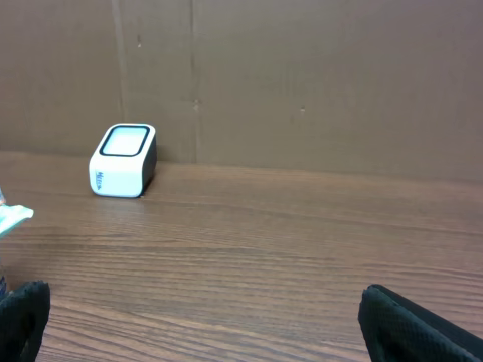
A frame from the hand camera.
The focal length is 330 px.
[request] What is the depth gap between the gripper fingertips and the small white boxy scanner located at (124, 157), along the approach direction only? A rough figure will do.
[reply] Around 41 centimetres.
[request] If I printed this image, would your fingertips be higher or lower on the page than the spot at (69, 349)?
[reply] Higher.
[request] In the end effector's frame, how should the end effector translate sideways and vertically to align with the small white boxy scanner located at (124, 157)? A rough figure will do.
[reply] 13 centimetres left; 11 centimetres down.
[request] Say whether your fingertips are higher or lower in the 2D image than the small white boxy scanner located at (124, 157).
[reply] Lower.
